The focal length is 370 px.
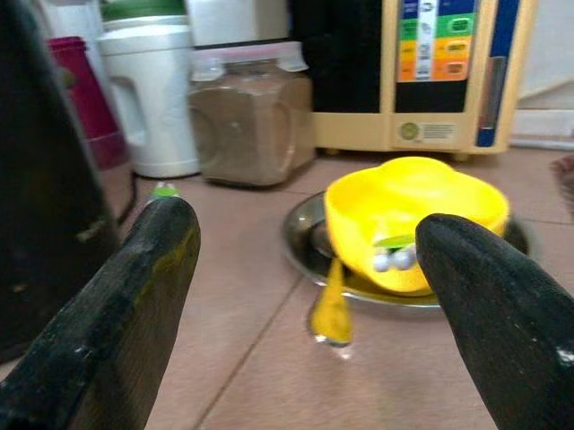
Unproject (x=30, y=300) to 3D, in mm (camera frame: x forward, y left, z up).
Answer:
(201, 144, -48)

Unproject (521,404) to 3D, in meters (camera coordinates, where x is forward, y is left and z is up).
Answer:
(0.064, -0.041, -0.034)

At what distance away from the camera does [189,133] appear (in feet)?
1.379

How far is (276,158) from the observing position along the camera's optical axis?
1.222 feet

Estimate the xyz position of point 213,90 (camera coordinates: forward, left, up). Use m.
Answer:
(0.355, 0.075, 0.122)

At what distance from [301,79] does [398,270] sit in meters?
0.268

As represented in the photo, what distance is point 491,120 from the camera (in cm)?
36.5

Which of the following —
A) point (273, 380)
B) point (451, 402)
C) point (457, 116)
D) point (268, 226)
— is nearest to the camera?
point (451, 402)

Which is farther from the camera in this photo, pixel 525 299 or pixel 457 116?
pixel 457 116

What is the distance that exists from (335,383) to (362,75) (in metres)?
0.321

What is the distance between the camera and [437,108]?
377 millimetres

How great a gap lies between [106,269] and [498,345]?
77 millimetres

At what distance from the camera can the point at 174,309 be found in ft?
0.269

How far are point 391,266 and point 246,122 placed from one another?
0.233 m

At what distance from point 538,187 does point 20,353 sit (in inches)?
17.28

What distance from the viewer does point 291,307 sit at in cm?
22.9

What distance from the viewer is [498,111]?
1.182 feet

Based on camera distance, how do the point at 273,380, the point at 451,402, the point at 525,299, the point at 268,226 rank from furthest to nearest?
the point at 268,226, the point at 273,380, the point at 451,402, the point at 525,299

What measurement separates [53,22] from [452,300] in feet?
2.162

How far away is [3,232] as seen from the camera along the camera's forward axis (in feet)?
0.609

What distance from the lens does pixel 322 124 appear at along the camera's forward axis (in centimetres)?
43.5

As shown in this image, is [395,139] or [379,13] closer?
[379,13]

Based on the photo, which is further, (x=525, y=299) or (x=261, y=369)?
(x=261, y=369)
